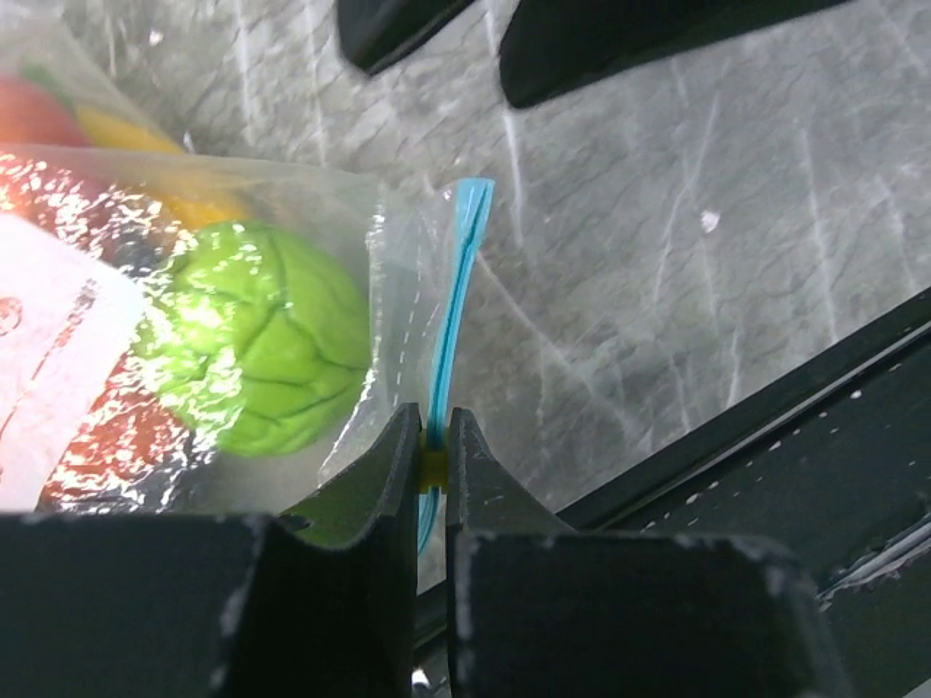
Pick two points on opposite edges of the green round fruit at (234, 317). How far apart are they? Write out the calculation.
Physical size: about 6.2 cm
Edges: (171, 262), (344, 415)
Size in pixels = sqrt((344 - 171)^2 + (415 - 262)^2) = 231 px
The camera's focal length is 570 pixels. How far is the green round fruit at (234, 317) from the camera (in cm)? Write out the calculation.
Distance = focal length * physical size / size in pixels = 570 * 6.2 / 231 = 15.3 cm
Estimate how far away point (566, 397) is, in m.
0.24
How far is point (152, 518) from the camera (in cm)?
3.4
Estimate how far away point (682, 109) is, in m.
0.24
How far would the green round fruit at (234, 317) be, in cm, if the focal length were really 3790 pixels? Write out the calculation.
Distance = focal length * physical size / size in pixels = 3790 * 6.2 / 231 = 101.7 cm
